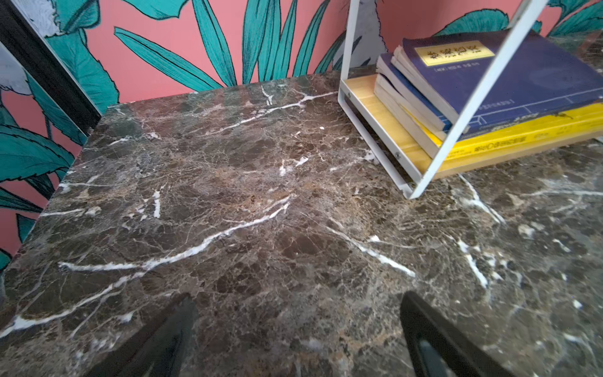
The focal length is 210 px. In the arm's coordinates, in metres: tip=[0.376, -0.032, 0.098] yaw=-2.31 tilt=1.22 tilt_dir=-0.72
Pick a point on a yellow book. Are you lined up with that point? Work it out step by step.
Yellow book: at (528, 130)
Going straight down, the gripper lands at: (300, 340)
Error right in the picture ≈ 0.239 m
Error up in the picture ≈ 0.152 m
Picture right, in the arm's axes = (cos(yaw), sin(yaw)) = (cos(-2.31), sin(-2.31)) = (-0.674, -0.739)
Picture up, in the arm's axes = (-sin(yaw), cos(yaw)) = (0.739, -0.674)
Move = error right × picture right + error up × picture up = 0.239 × (-0.674, -0.739) + 0.152 × (0.739, -0.674) = (-0.049, -0.279) m
Target = tip + move = (0.376, -0.032) + (-0.049, -0.279) = (0.327, -0.311) m
Length of the move = √((-0.049)² + (-0.279)²) = 0.283 m
Lined up (within 0.02 m)? 0.283 ≥ 0.02, so no
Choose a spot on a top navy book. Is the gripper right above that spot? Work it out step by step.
Top navy book: at (538, 78)
Going straight down, the gripper lands at: (300, 340)
Error right in the picture ≈ 0.260 m
Error up in the picture ≈ 0.195 m
Picture right, in the arm's axes = (cos(yaw), sin(yaw)) = (cos(-2.31), sin(-2.31)) = (-0.674, -0.739)
Picture up, in the arm's axes = (-sin(yaw), cos(yaw)) = (0.739, -0.674)
Move = error right × picture right + error up × picture up = 0.260 × (-0.674, -0.739) + 0.195 × (0.739, -0.674) = (-0.031, -0.324) m
Target = tip + move = (0.376, -0.032) + (-0.031, -0.324) = (0.345, -0.356) m
Length of the move = √((-0.031)² + (-0.324)²) = 0.325 m
Lined up (within 0.02 m)? 0.325 ≥ 0.02, so no
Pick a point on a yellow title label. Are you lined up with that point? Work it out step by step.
Yellow title label: at (453, 52)
Going straight down, the gripper lands at: (300, 340)
Error right in the picture ≈ 0.191 m
Error up in the picture ≈ 0.242 m
Picture right, in the arm's axes = (cos(yaw), sin(yaw)) = (cos(-2.31), sin(-2.31)) = (-0.674, -0.739)
Picture up, in the arm's axes = (-sin(yaw), cos(yaw)) = (0.739, -0.674)
Move = error right × picture right + error up × picture up = 0.191 × (-0.674, -0.739) + 0.242 × (0.739, -0.674) = (0.050, -0.304) m
Target = tip + move = (0.376, -0.032) + (0.050, -0.304) = (0.426, -0.336) m
Length of the move = √(0.050² + (-0.304)²) = 0.308 m
Lined up (within 0.02 m)? 0.308 ≥ 0.02, so no
